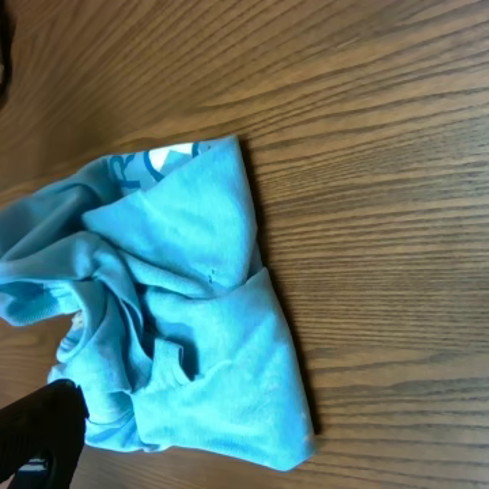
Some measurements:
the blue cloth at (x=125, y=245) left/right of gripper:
Left.
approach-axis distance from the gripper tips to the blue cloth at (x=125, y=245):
8 inches.
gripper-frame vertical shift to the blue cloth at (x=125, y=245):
Down 2 inches.
